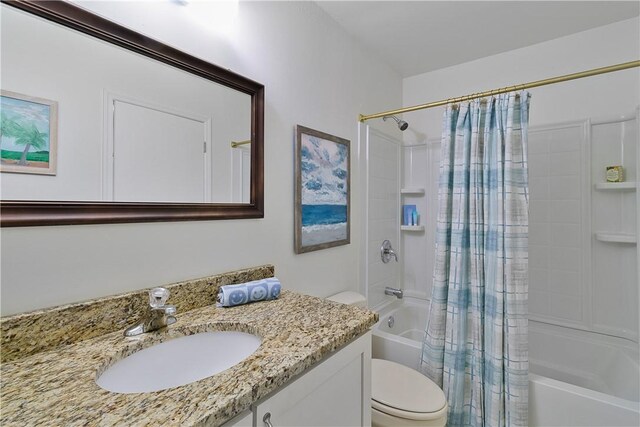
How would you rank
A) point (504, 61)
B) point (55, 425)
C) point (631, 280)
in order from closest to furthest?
point (55, 425) → point (631, 280) → point (504, 61)

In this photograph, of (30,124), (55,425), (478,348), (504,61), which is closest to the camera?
(55,425)

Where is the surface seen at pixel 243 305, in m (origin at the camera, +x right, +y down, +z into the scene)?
(-0.28, 0.34, 1.09)

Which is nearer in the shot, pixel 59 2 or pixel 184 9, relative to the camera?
pixel 59 2

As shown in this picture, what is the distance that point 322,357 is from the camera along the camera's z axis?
31.2 inches

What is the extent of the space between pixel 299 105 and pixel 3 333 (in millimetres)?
1390

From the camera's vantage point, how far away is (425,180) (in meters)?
2.64

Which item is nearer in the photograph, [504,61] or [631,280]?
[631,280]

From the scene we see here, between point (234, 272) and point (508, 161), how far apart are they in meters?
1.40

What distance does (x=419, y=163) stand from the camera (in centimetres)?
267

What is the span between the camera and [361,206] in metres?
2.11

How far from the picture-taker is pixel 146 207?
96 cm

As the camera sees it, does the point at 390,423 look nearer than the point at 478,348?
Yes

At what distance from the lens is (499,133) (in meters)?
1.51

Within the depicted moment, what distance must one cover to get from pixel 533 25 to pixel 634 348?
2.13 meters

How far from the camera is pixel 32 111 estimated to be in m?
0.75

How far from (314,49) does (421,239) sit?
69.6 inches

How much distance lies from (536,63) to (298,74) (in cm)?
186

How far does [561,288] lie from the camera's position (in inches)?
83.1

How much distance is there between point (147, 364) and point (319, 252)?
1.05m

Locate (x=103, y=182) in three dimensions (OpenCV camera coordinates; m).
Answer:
(-0.63, -0.09, 0.87)

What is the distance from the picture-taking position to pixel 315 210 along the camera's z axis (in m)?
1.68

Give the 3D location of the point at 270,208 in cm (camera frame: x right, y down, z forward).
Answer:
(-24, -2, 142)
